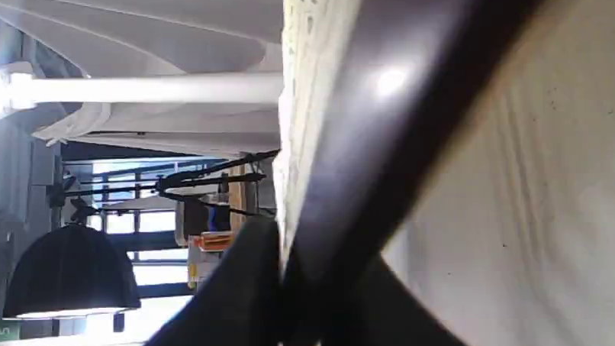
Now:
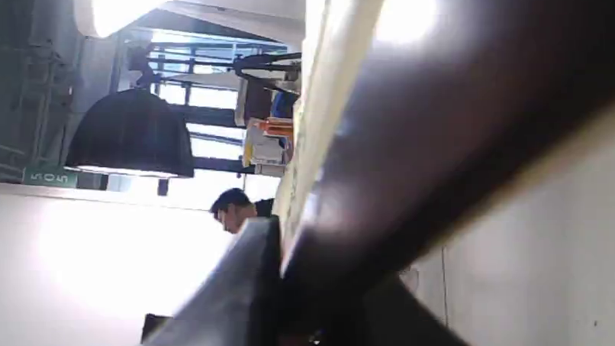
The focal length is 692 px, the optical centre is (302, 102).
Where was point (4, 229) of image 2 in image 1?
out of view
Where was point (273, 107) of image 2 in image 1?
[209, 222]
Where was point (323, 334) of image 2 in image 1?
on the gripper
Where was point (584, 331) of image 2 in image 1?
out of view
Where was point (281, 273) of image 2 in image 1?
on the gripper
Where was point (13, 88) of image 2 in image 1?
out of view
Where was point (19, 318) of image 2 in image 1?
out of view
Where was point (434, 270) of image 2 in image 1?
out of view
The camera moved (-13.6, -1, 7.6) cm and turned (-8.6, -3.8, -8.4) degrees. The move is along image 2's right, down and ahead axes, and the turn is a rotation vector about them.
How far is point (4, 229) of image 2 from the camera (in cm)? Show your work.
Same point in image 1: out of view, so can't triangulate
Estimated depth ≈ 429.5 cm
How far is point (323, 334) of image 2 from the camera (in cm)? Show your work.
Same point in image 1: it moves with the camera, so can't triangulate
Estimated depth ≈ 8.8 cm
